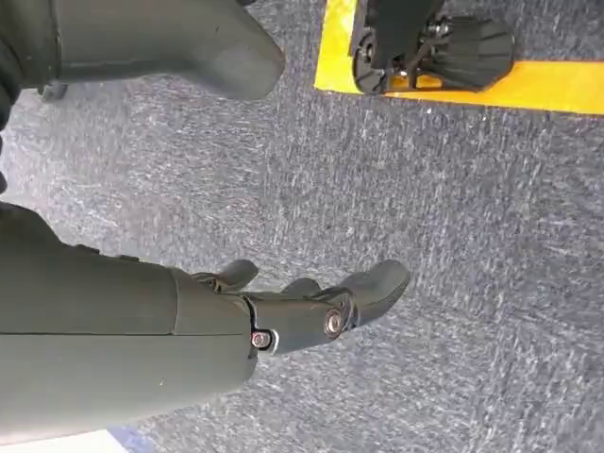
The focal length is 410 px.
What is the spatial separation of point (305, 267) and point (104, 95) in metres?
0.900

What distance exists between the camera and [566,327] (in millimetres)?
583

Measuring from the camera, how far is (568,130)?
562 millimetres

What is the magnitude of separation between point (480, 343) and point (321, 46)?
60.5 cm

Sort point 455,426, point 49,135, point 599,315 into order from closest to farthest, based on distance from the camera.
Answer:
point 599,315
point 455,426
point 49,135

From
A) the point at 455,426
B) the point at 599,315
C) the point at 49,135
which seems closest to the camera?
the point at 599,315

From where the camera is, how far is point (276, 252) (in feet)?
2.935

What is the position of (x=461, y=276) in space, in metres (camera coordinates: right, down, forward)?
(0.260, 0.082, 0.665)

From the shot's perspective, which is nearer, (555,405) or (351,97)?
(555,405)

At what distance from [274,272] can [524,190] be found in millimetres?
514

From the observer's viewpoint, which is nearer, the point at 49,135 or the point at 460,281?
the point at 460,281

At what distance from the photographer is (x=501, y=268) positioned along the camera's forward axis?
62.8 centimetres

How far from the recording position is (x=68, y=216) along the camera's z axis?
1.490 metres

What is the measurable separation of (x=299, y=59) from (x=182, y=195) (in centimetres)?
47.6

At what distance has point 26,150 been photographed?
65.70 inches

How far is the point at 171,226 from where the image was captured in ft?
3.665

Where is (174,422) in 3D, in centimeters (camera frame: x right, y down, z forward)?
(-38.5, 59.1, 121.5)

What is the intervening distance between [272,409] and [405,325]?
0.427 m

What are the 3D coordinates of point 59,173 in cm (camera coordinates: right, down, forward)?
(-90.0, -19.9, 149.8)

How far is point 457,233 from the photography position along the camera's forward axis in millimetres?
663

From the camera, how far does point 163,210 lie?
113.1 cm

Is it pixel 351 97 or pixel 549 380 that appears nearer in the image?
pixel 549 380

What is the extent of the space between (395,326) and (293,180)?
1.150ft
